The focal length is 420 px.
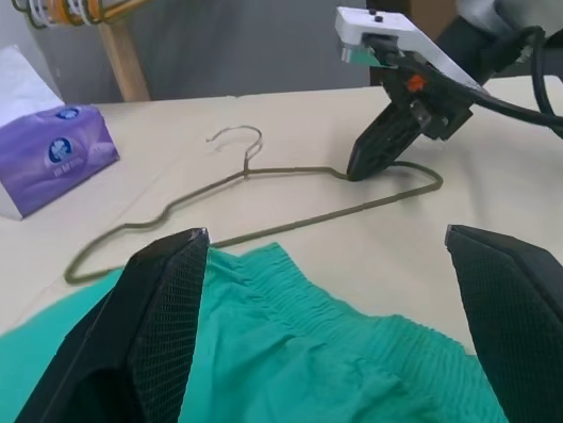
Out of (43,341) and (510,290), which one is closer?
(510,290)

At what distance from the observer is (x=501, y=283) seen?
0.077 m

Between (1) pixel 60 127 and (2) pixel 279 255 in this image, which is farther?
(1) pixel 60 127

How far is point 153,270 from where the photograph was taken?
0.077 metres

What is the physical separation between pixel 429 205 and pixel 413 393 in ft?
0.513

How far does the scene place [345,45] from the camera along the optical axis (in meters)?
0.250

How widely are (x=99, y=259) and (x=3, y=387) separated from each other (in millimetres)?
118

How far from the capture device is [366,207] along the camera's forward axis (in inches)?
11.80

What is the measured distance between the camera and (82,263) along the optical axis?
0.314 meters

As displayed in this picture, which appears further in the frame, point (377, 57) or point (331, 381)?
point (377, 57)

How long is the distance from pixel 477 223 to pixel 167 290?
23.4 cm

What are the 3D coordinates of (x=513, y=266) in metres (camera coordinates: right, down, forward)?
(0.041, 0.010, 0.074)

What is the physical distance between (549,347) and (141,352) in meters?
0.063

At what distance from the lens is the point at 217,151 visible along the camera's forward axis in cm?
44.7

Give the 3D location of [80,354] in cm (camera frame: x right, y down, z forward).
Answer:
(-3.0, 2.1, 6.3)

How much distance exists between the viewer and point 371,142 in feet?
1.062

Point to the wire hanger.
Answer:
(275,202)

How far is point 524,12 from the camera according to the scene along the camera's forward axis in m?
0.262
